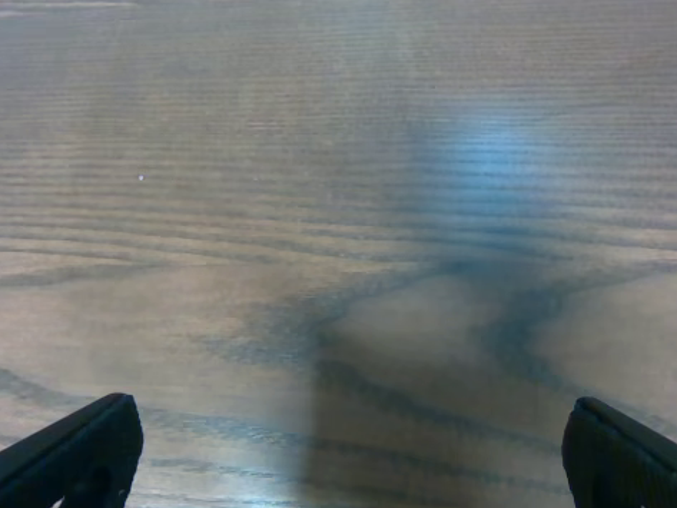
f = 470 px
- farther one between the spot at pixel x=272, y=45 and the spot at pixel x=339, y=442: the spot at pixel x=272, y=45
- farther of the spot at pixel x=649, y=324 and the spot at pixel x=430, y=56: the spot at pixel x=430, y=56
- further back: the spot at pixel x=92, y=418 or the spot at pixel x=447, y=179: the spot at pixel x=447, y=179
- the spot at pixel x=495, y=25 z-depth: 255 millimetres
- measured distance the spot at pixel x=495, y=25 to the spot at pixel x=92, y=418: 268 millimetres
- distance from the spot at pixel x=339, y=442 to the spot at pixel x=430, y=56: 202 millimetres
